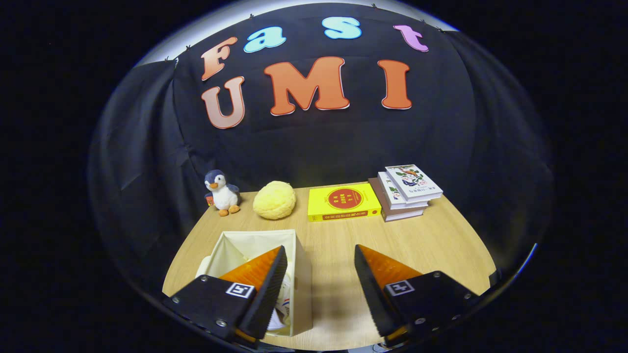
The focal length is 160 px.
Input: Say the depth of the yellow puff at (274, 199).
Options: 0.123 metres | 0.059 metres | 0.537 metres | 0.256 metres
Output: 0.537 metres
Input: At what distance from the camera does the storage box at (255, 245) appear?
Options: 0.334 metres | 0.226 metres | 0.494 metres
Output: 0.334 metres
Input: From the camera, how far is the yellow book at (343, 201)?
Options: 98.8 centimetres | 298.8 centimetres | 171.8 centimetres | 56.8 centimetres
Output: 56.8 centimetres
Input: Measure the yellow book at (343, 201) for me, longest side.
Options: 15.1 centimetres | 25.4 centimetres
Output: 25.4 centimetres
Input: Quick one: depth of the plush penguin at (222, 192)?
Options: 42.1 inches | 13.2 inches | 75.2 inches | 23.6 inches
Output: 23.6 inches
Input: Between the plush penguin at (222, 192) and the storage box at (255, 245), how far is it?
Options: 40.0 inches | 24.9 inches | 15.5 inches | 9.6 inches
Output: 15.5 inches
